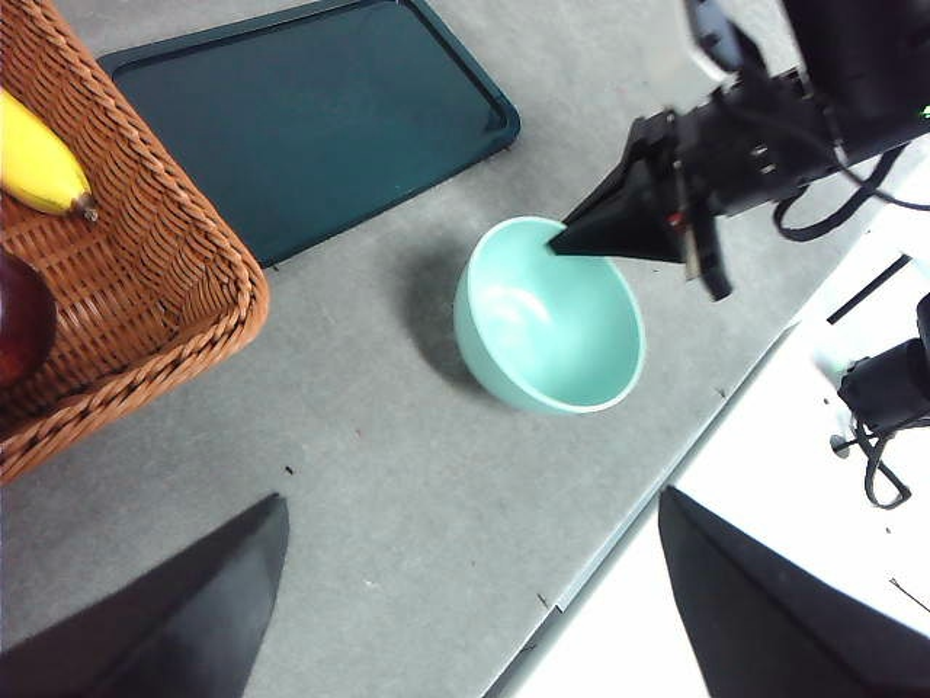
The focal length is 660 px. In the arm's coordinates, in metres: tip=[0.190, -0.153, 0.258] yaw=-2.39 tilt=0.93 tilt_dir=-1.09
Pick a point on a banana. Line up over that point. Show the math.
Banana: at (42, 159)
Spot straight below the gripper: (314, 649)
Offset right in the picture ≈ -0.160 m
Offset up in the picture ≈ 0.202 m
Picture right, in the arm's axes = (cos(yaw), sin(yaw)) = (cos(-2.39), sin(-2.39)) = (-0.731, -0.683)
Picture up, in the arm's axes = (-sin(yaw), cos(yaw)) = (0.683, -0.731)
Move = offset right × picture right + offset up × picture up = -0.160 × (-0.731, -0.683) + 0.202 × (0.683, -0.731) = (0.255, -0.038) m
Goal = tip + move = (0.190, -0.153) + (0.255, -0.038) = (0.445, -0.191) m
Length of the move = √(0.255² + (-0.038)²) = 0.258 m
Lined up before the move (within 0.02 m)? 0.258 ≥ 0.02, so no
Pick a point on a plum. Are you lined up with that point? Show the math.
Plum: at (25, 320)
Spot straight below the gripper: (314, 649)
Offset right in the picture ≈ -0.142 m
Offset up in the picture ≈ 0.115 m
Picture right, in the arm's axes = (cos(yaw), sin(yaw)) = (cos(-2.39), sin(-2.39)) = (-0.731, -0.683)
Picture up, in the arm's axes = (-sin(yaw), cos(yaw)) = (0.683, -0.731)
Move = offset right × picture right + offset up × picture up = -0.142 × (-0.731, -0.683) + 0.115 × (0.683, -0.731) = (0.182, 0.013) m
Goal = tip + move = (0.190, -0.153) + (0.182, 0.013) = (0.372, -0.140) m
Length of the move = √(0.182² + 0.013²) = 0.182 m
Lined up (within 0.02 m)? 0.182 ≥ 0.02, so no
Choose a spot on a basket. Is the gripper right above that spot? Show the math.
Basket: at (144, 306)
Spot straight below the gripper: (314, 649)
Offset right in the picture ≈ -0.109 m
Offset up in the picture ≈ 0.160 m
Picture right, in the arm's axes = (cos(yaw), sin(yaw)) = (cos(-2.39), sin(-2.39)) = (-0.731, -0.683)
Picture up, in the arm's axes = (-sin(yaw), cos(yaw)) = (0.683, -0.731)
Move = offset right × picture right + offset up × picture up = -0.109 × (-0.731, -0.683) + 0.160 × (0.683, -0.731) = (0.189, -0.043) m
Goal = tip + move = (0.190, -0.153) + (0.189, -0.043) = (0.379, -0.196) m
Length of the move = √(0.189² + (-0.043)²) = 0.194 m
Lined up (within 0.02 m)? 0.194 ≥ 0.02, so no
